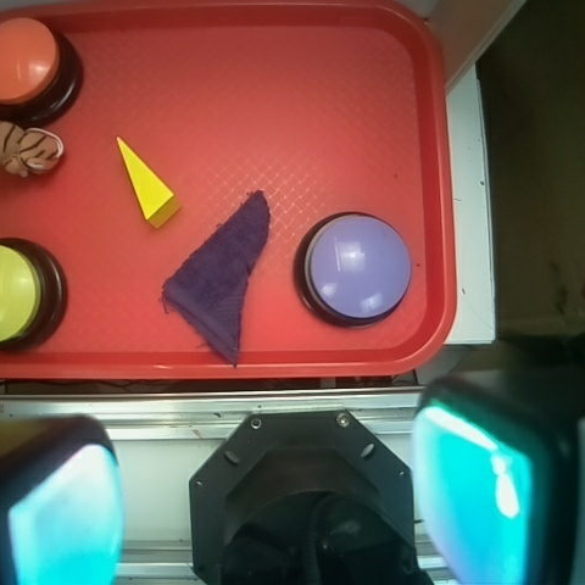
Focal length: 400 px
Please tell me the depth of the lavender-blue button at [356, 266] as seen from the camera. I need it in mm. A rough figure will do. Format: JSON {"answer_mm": 281}
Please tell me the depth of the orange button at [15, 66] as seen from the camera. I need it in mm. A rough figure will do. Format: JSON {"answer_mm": 275}
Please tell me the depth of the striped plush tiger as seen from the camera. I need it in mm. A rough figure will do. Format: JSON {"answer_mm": 275}
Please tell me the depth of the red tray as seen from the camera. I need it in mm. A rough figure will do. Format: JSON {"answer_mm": 316}
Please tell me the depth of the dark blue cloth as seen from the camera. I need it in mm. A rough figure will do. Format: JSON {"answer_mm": 293}
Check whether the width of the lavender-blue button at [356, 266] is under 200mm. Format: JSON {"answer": true}
